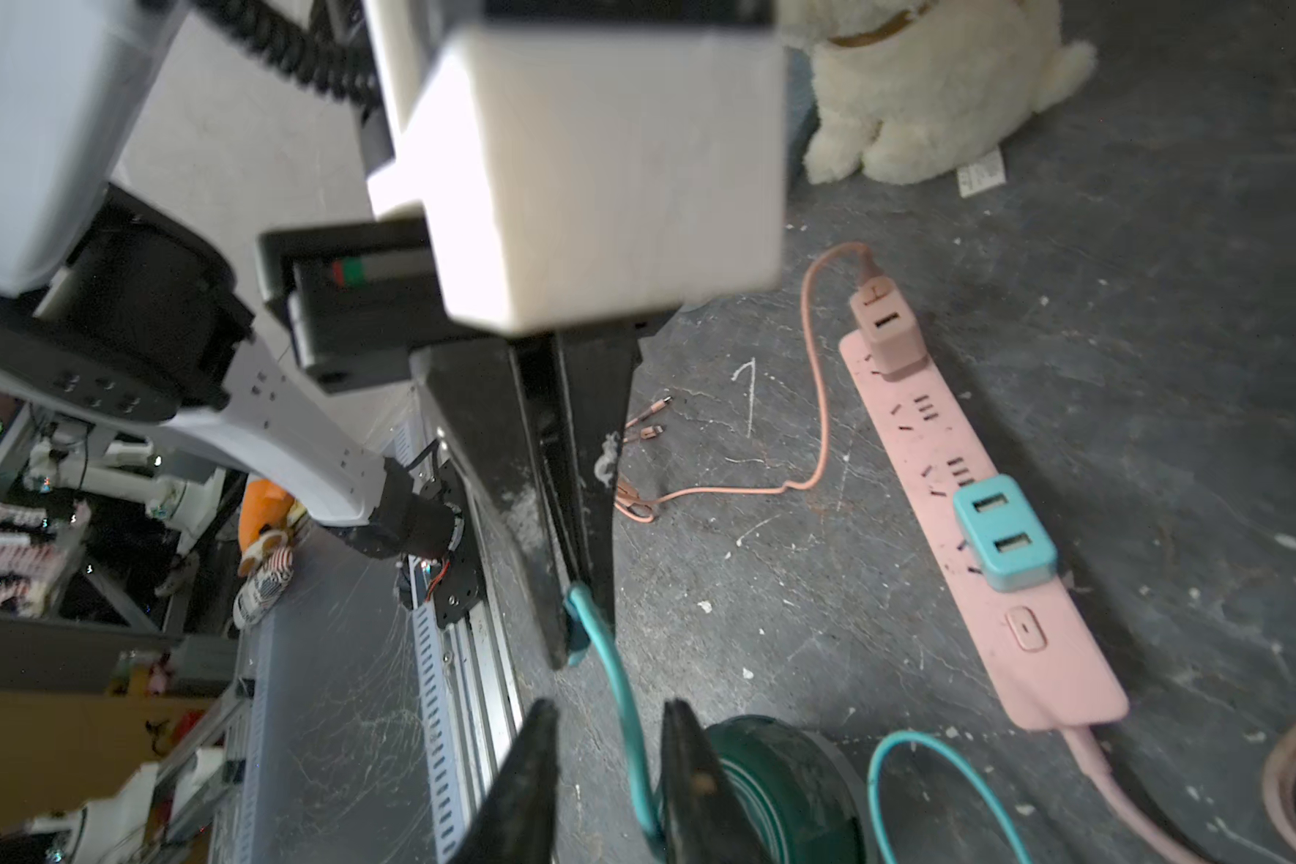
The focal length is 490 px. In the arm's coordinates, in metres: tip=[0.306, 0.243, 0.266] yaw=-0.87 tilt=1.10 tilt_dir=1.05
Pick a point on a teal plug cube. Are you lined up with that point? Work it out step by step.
Teal plug cube: pixel (1003, 534)
Going straight down, the gripper lands at: (870, 740)
Offset right in the image ≈ 0.085 m
Offset up in the image ≈ 0.073 m
Image right, in the arm's axes = (cos(yaw), sin(yaw)) = (cos(-0.87), sin(-0.87)) = (0.645, -0.764)
Image up, in the arm's axes = (-sin(yaw), cos(yaw)) = (0.764, 0.645)
Move = offset right * image right + offset up * image up = 0.085 * (0.645, -0.764) + 0.073 * (0.764, 0.645) = (0.111, -0.018) m
Goal = tip + move = (0.306, 0.243) + (0.111, -0.018) = (0.417, 0.225) m
Length of the move = sqrt(0.111^2 + (-0.018)^2) = 0.112 m
Lined up (within 0.02 m)? 0.112 >= 0.02, so no
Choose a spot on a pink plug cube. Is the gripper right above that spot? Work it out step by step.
Pink plug cube: pixel (885, 326)
Going straight down, the gripper lands at: (870, 740)
Offset right in the image ≈ 0.068 m
Offset up in the image ≈ 0.195 m
Image right, in the arm's axes = (cos(yaw), sin(yaw)) = (cos(-0.87), sin(-0.87)) = (0.645, -0.764)
Image up, in the arm's axes = (-sin(yaw), cos(yaw)) = (0.764, 0.645)
Move = offset right * image right + offset up * image up = 0.068 * (0.645, -0.764) + 0.195 * (0.764, 0.645) = (0.193, 0.074) m
Goal = tip + move = (0.306, 0.243) + (0.193, 0.074) = (0.499, 0.317) m
Length of the move = sqrt(0.193^2 + 0.074^2) = 0.207 m
Lined up (within 0.02 m)? 0.207 >= 0.02, so no
